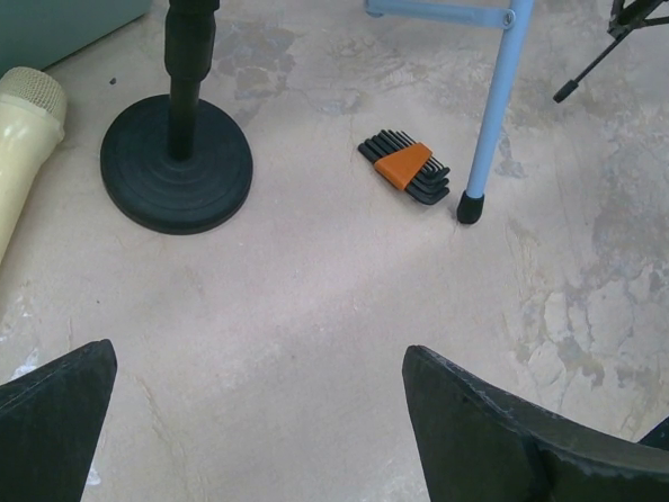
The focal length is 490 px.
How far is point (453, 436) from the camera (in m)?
0.106
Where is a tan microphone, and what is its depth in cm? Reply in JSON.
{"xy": [25, 104], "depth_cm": 30.0}
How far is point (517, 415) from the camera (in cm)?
8.8
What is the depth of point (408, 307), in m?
0.373
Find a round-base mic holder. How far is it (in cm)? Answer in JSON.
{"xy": [178, 196], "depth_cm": 33.8}
